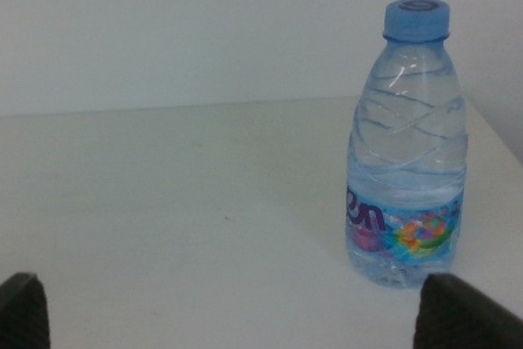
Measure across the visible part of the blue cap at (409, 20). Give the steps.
Physical size ≈ 3.1 cm
Endpoints: (385, 20), (448, 20)
Apparent size = 448 - 385 = 63 px
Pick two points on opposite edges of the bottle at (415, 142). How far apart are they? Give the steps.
Physical size ≈ 6.4 cm
Endpoints: (350, 138), (467, 146)
Apparent size = √((467 - 350)² + (146 - 138)²) = 117 px
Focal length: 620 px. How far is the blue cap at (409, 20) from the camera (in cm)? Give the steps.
Distance from the camera = focal length × physical size / apparent size = 620 × 3.1 / 63 = 30.5 cm
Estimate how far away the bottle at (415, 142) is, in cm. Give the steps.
Distance from the camera = focal length × physical size / apparent size = 620 × 6.4 / 117 = 33.9 cm
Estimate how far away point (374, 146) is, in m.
0.348
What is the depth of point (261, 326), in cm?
36.3
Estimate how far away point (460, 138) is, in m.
0.346
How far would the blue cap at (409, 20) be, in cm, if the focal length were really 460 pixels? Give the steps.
Distance from the camera = focal length × physical size / apparent size = 460 × 3.1 / 63 = 22.6 cm
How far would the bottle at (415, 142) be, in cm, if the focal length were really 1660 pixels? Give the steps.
Distance from the camera = focal length × physical size / apparent size = 1660 × 6.4 / 117 = 90.8 cm
